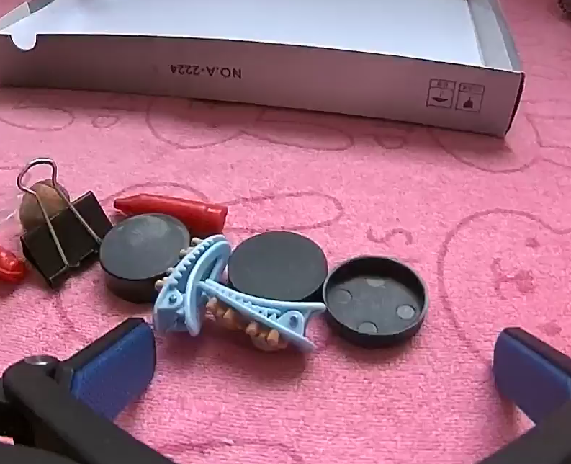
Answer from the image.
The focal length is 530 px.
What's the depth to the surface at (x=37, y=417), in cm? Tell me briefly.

Estimated at 7.2cm.

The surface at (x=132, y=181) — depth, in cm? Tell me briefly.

22.2cm, roughly.

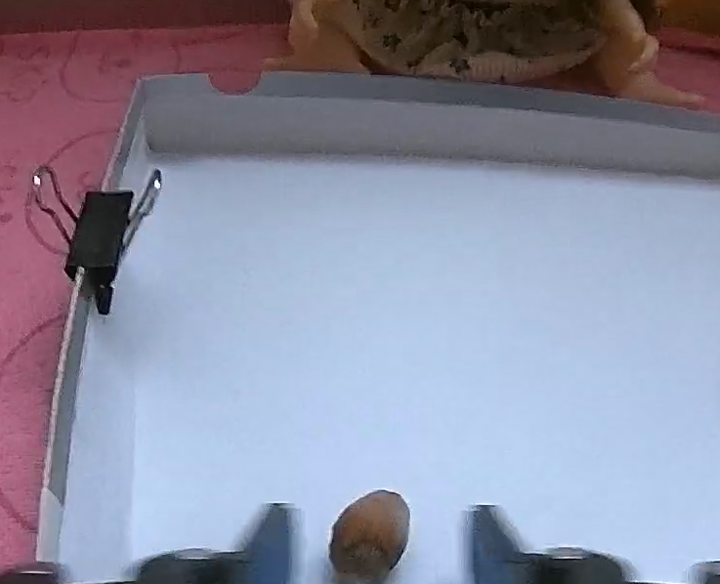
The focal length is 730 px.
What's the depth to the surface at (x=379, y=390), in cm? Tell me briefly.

Estimated at 21.3cm.

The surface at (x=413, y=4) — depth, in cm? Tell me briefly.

34.9cm, roughly.

